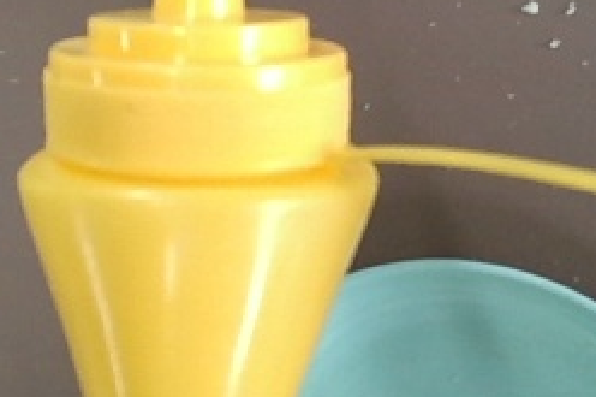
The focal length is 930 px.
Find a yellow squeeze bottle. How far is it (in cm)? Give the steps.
Position in the image: (195, 193)
Endpoints: (30, 220), (327, 309)
Apparent span = √((327 - 30)² + (309 - 220)²) = 310 px
Real span ≈ 3.6 cm
Distance = focal length · real span / apparent span = 930 · 3.6 / 310 = 10.8 cm
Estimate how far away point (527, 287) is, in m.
0.31
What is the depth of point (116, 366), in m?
0.11
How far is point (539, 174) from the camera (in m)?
0.32
